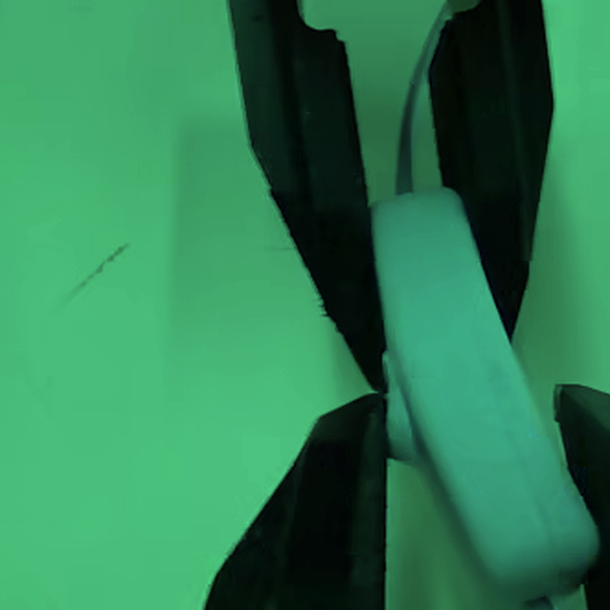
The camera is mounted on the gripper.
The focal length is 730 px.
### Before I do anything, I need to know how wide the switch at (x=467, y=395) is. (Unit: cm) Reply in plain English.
About 1.8 cm.

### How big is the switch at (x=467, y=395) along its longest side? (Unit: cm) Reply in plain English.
Roughly 5.5 cm at its longest.

